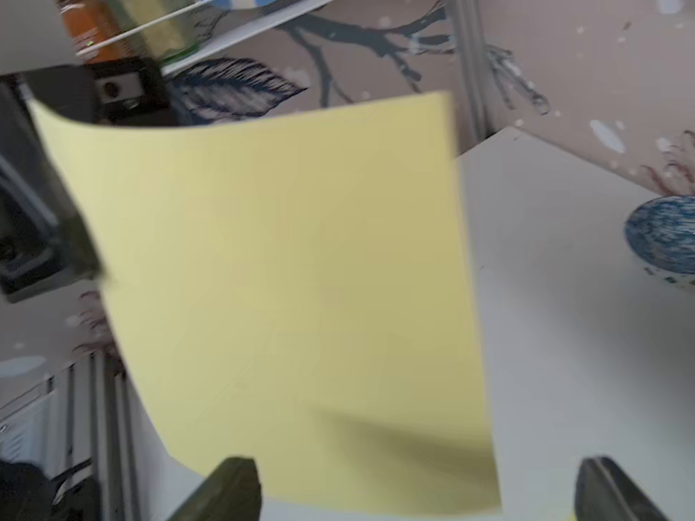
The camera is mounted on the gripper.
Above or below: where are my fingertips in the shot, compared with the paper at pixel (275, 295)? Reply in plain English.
In the shot, the fingertips are below the paper at pixel (275, 295).
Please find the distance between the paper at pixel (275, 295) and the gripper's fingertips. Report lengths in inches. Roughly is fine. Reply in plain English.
Straight-line range from the fingertips to the paper at pixel (275, 295): 2 in.
